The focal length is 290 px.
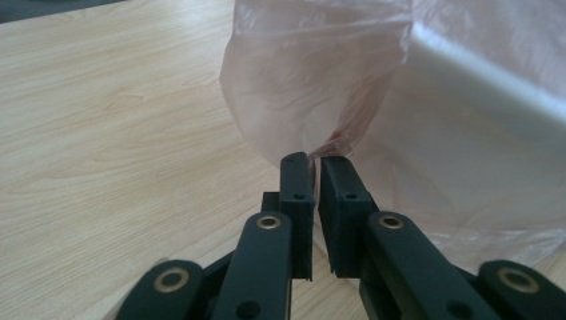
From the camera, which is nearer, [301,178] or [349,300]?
[301,178]

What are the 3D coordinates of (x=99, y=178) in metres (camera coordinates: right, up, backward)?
(-0.132, -0.014, -0.208)

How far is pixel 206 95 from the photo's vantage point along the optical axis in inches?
10.69

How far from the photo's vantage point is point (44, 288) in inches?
6.36

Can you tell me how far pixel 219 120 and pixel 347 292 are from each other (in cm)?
16.8

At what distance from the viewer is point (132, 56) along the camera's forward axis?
0.299 metres

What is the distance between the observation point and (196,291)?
0.177 ft

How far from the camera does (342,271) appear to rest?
0.082 m

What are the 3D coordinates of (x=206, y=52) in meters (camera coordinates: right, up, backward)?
(-0.083, 0.116, -0.314)

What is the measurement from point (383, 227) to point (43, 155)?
251 mm

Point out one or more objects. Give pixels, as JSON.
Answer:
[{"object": "bag", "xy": [301, 86]}]

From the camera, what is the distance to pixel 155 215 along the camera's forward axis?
19.4 cm

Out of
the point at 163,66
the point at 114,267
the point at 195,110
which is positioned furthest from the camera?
the point at 163,66

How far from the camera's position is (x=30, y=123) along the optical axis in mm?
233

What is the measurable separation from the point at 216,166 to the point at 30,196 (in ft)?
0.412

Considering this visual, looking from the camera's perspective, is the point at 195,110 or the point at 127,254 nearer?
the point at 127,254

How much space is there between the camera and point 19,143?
220 mm

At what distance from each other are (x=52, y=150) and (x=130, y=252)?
0.368 feet
